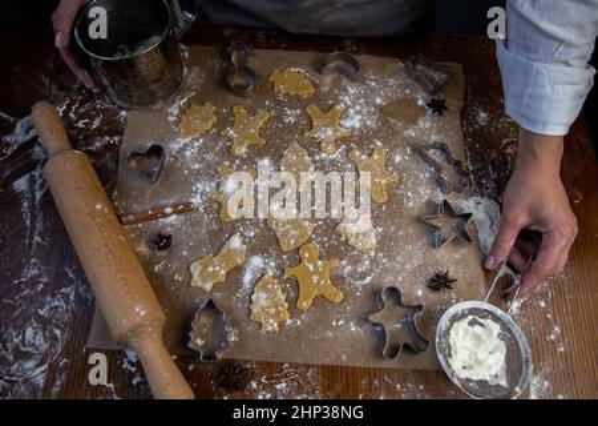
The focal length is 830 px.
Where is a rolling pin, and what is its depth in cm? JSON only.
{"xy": [106, 256], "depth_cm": 92.7}
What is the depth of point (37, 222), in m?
1.017
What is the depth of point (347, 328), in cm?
95.5
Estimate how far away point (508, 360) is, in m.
0.934
